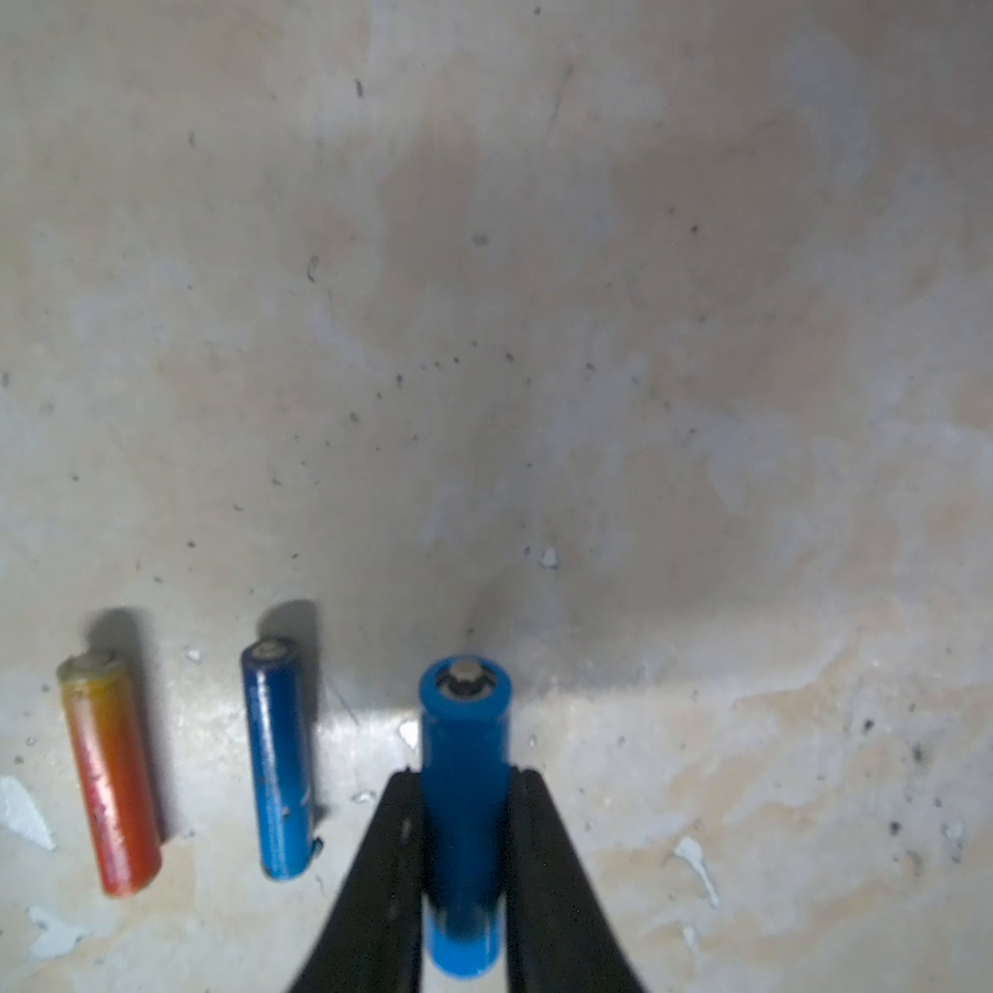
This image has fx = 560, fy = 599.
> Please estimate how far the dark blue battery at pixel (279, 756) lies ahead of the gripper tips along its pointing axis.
0.006 meters
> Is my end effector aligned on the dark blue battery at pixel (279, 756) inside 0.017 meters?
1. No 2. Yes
1
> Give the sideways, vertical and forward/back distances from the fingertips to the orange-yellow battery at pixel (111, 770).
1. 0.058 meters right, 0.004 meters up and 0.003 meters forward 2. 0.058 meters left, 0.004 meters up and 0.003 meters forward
2
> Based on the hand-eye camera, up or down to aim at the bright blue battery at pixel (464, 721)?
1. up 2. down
1
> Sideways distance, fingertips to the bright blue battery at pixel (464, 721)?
0.003 meters right
